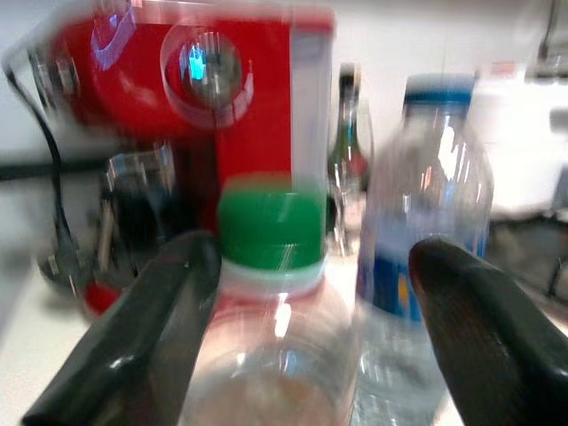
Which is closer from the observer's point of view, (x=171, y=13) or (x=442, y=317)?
(x=442, y=317)

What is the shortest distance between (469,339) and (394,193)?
0.108 meters

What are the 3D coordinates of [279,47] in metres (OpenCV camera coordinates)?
(-0.007, -0.137, 0.300)

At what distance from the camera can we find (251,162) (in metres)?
0.324

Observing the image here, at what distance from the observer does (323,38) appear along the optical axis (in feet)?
1.085

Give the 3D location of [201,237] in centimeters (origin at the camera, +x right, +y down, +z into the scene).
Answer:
(-2.1, 0.6, 9.0)

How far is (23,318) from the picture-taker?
369 millimetres

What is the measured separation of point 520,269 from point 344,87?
1.069 ft

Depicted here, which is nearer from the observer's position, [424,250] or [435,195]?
[424,250]

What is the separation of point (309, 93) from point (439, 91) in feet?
0.621

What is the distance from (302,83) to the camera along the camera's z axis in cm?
32.4

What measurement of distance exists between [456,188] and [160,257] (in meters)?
0.139

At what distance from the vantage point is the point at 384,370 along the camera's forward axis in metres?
0.197

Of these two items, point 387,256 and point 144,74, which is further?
point 144,74

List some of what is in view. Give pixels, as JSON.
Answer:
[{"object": "green cap", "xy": [271, 229]}]

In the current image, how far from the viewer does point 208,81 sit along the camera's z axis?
27.8 centimetres

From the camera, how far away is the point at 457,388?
0.248ft

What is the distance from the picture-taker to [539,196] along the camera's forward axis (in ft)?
1.593
